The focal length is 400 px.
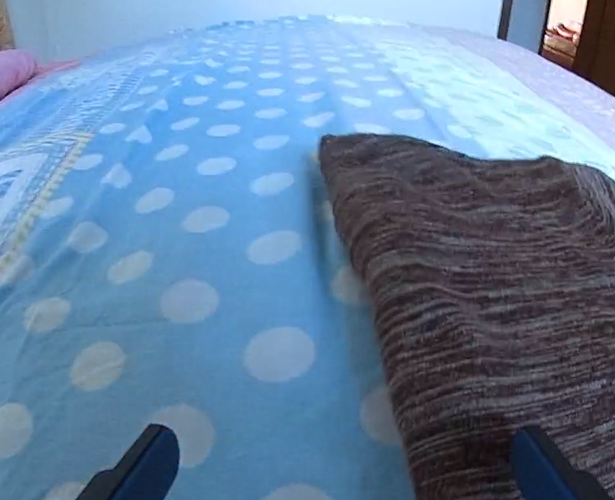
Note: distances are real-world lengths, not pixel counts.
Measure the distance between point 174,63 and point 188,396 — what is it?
633mm

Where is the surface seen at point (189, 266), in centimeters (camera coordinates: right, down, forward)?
(-6.6, 0.8, 21.7)

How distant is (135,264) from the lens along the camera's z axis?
221mm

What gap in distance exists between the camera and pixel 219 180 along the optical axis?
0.289 m

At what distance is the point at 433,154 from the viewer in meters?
0.233

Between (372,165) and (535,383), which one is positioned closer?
(535,383)

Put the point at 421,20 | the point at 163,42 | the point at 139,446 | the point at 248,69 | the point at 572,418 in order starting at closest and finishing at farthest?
1. the point at 139,446
2. the point at 572,418
3. the point at 248,69
4. the point at 163,42
5. the point at 421,20

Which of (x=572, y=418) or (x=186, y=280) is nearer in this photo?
(x=572, y=418)

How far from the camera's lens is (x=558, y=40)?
12.135 feet

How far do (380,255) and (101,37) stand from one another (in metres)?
2.220

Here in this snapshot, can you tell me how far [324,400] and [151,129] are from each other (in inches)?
13.23

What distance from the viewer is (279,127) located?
35.9cm

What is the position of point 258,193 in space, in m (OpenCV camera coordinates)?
(-0.033, -0.039, 0.271)

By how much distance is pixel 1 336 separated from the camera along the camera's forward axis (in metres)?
0.174

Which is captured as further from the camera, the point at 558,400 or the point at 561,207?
the point at 561,207

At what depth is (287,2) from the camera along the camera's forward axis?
1750mm

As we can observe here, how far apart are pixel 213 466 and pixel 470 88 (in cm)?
52.0

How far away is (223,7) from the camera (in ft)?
5.657

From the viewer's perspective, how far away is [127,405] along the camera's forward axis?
14.9 centimetres

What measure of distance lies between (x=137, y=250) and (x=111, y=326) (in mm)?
60

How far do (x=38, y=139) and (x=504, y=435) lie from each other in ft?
1.717

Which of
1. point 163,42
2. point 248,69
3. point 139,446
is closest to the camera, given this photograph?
point 139,446

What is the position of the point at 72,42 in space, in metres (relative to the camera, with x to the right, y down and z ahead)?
(-1.264, -1.161, 1.672)
